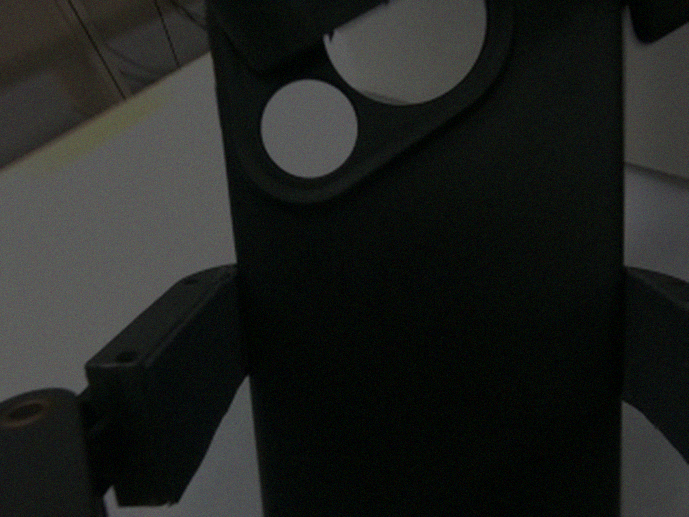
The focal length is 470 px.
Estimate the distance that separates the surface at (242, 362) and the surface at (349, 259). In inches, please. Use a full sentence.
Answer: A string stretched from the surface at (242, 362) to the surface at (349, 259) would measure 1.2 inches.
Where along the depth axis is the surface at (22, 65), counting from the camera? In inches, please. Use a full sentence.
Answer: The camera is separated from the surface at (22, 65) by 55.3 inches.
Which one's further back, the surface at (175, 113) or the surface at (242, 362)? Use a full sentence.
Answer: Out of the surface at (175, 113) and the surface at (242, 362), the one further from the camera is the surface at (175, 113).
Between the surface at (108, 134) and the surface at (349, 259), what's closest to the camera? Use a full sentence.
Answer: Of the surface at (108, 134) and the surface at (349, 259), the lower depth value goes to the surface at (349, 259).
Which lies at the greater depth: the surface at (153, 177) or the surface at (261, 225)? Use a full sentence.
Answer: When the surface at (153, 177) and the surface at (261, 225) are compared by camera distance, the farther is the surface at (153, 177).
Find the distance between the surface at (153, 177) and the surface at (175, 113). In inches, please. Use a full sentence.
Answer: The surface at (175, 113) lies at a distance from the surface at (153, 177) of about 3.5 inches.
